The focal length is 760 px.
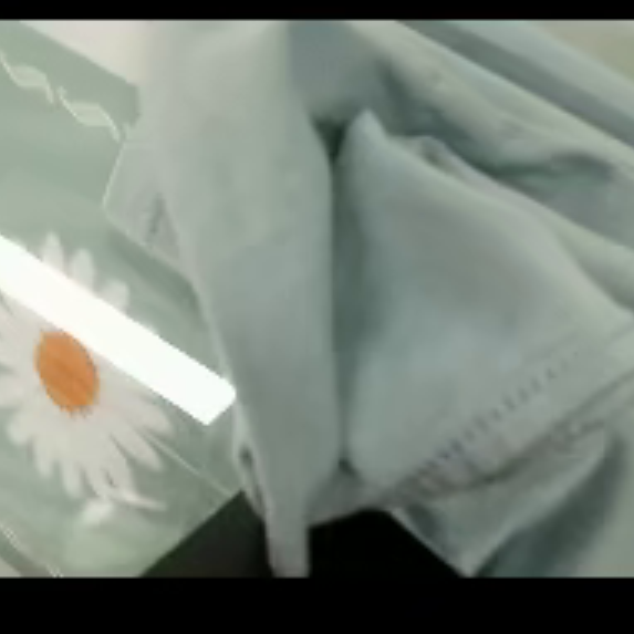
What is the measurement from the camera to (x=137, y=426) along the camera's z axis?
34.8cm

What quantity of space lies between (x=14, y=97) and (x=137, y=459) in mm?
173

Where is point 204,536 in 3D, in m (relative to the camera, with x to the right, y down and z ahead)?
(-0.022, 0.042, 0.145)

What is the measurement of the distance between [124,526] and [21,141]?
7.46 inches

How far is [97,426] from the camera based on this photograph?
1.185ft

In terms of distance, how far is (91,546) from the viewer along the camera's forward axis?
0.39 metres

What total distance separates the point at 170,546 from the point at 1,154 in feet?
0.66

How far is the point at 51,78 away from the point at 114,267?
0.279ft

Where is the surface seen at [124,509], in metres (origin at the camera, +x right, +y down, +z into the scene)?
(-0.095, 0.095, 0.368)

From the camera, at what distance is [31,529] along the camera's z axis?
1.331 ft

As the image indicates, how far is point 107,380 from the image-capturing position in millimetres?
350

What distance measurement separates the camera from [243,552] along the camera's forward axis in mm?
139

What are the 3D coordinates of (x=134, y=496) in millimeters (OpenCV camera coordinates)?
(-88, 87, 363)

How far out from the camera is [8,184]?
0.35 m

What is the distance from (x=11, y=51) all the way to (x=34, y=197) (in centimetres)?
6.3

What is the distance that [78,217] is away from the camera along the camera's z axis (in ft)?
1.10

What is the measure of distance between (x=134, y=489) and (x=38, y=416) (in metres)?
0.07

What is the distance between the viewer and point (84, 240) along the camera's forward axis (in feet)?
1.10
